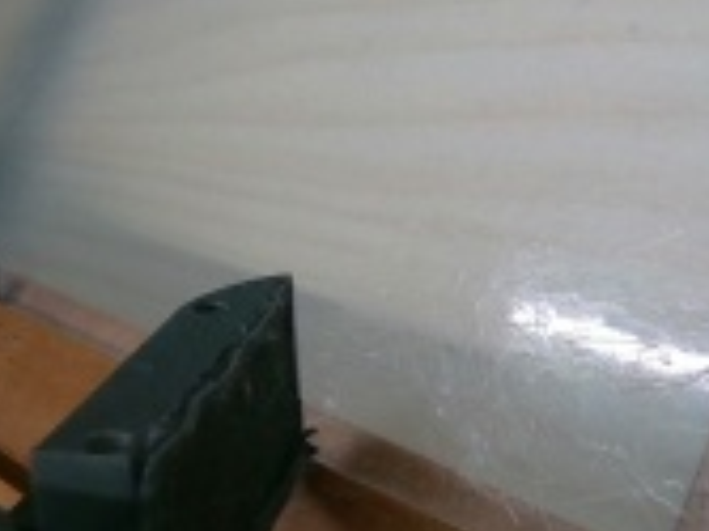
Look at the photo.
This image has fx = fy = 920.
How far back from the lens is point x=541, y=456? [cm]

approximately 13.8 cm

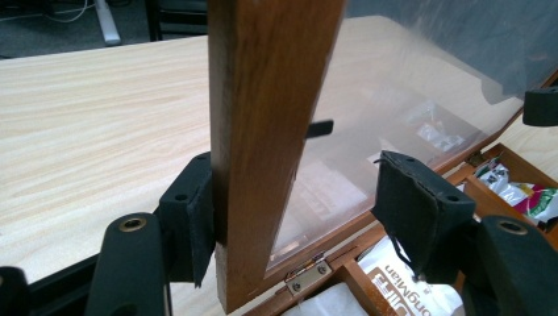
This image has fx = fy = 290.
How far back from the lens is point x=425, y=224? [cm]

approximately 7.2 cm

